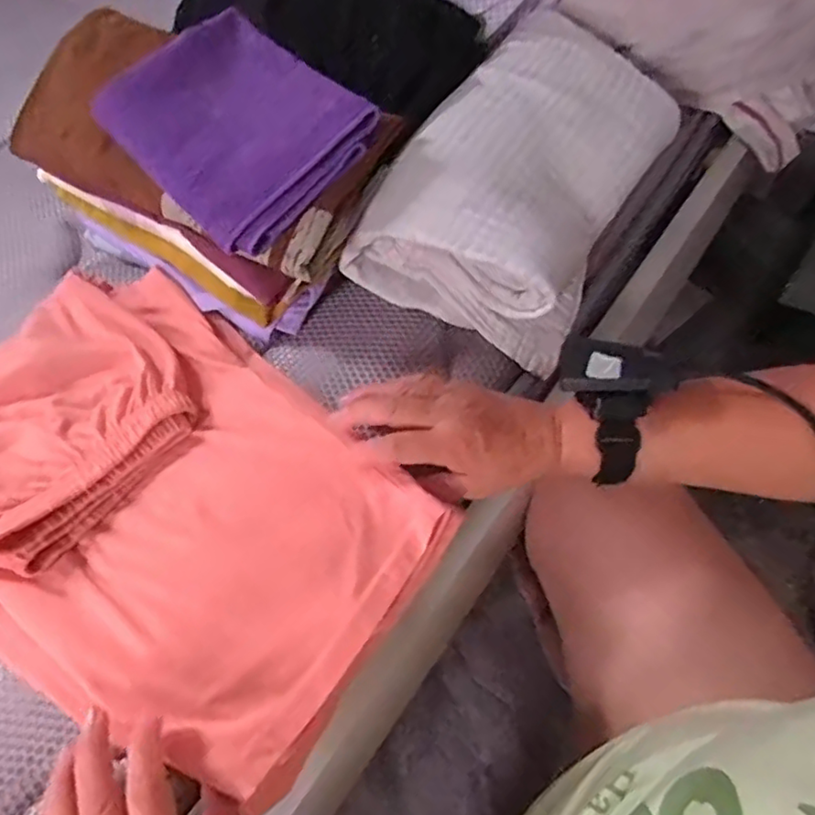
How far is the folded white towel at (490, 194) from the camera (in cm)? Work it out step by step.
Edge pixels: (590, 32), (441, 320)
Real size ≈ 26.9 cm
Size in the image = √((590 - 441)² + (320 - 32)²) = 324 px
Focal length ≈ 620 px
Distance from the camera = focal length × real size / size in the image = 620 × 26.9 / 324 = 51.5 cm
